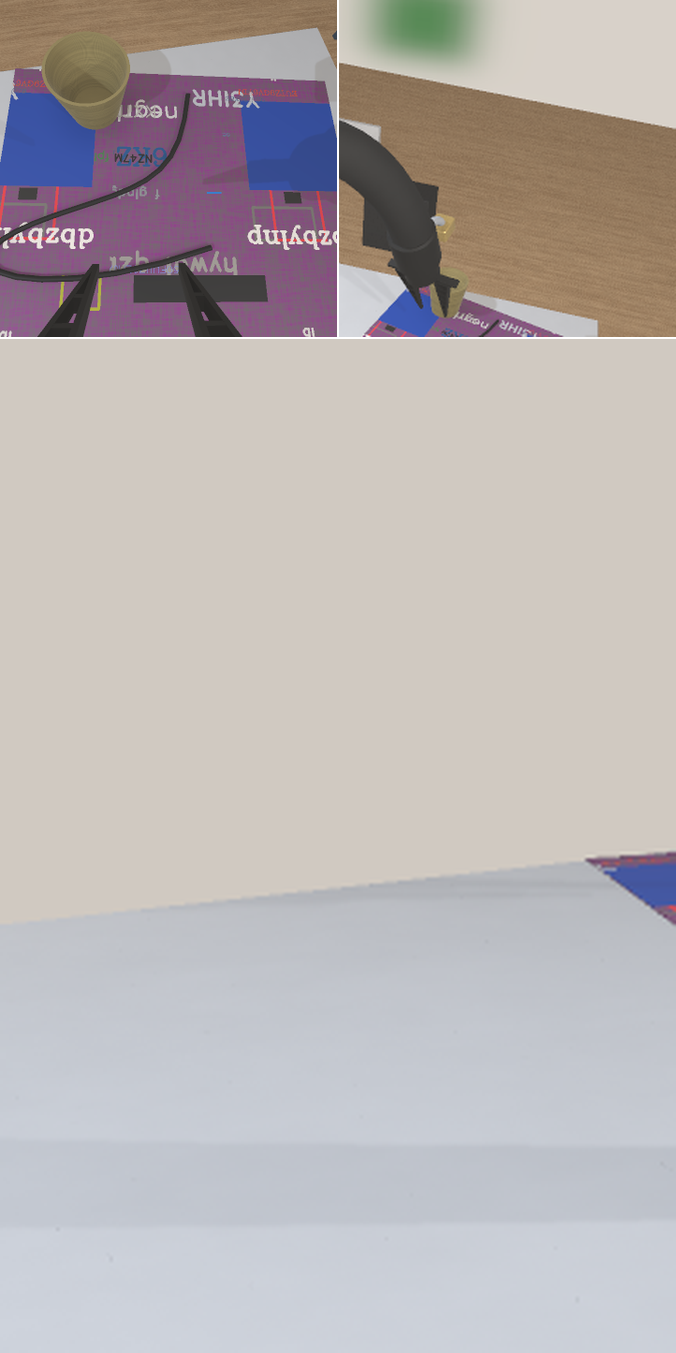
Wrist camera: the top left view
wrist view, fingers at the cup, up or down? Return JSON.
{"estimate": "up"}
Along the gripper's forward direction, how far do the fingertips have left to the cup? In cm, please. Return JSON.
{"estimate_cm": 19.8}
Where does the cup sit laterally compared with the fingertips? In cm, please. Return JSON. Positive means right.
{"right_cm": -6.1}
